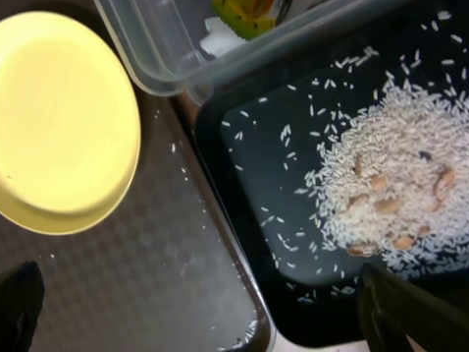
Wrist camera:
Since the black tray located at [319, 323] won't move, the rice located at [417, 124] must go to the left in the image to meet it.
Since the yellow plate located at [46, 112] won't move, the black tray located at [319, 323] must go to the left in the image to meet it.
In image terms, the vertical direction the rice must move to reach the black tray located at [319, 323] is down.
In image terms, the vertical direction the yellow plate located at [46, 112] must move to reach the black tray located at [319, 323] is down.
